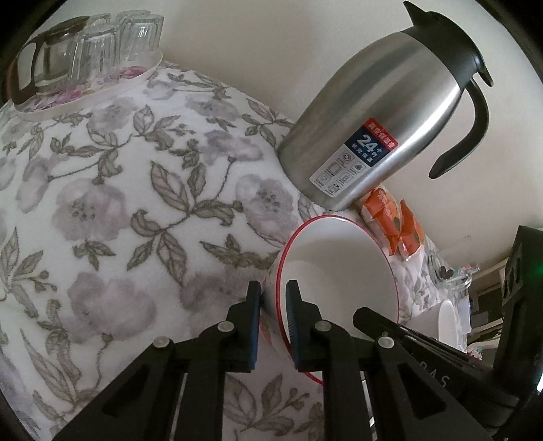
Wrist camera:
> How much farther from the viewer is the spot at x=317, y=158 than the spot at x=370, y=92?
Options: 30mm | 64mm
64mm
> Of the spot at x=298, y=65 and the spot at x=384, y=291, which one is farther from the camera?
Options: the spot at x=298, y=65 | the spot at x=384, y=291
the spot at x=298, y=65
> depth of the spot at x=349, y=202 relative to the spot at x=230, y=393, how much more
Options: 120mm | 243mm
120mm
> Distance from the spot at x=349, y=202 to the spot at x=426, y=101?
Options: 301mm | 147mm | 72mm
147mm
> Depth reading at the spot at x=426, y=101?
Options: 83mm | 59mm | 164mm | 117mm
117mm
